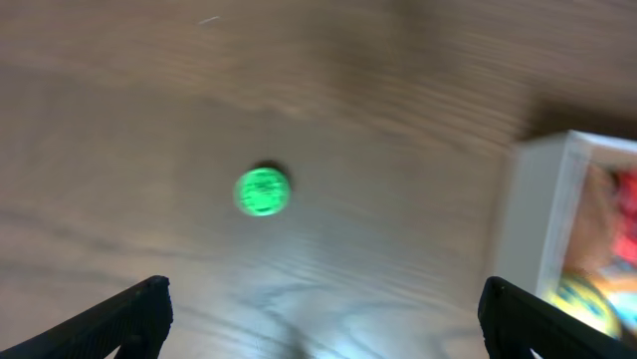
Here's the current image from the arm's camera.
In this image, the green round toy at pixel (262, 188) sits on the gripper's left.
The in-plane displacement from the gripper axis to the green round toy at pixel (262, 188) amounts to 2.5 inches left and 3.6 inches down.
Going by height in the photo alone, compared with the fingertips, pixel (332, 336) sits lower.
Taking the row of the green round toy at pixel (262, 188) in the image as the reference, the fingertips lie below it.
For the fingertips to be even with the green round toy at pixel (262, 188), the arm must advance 9.5 inches.
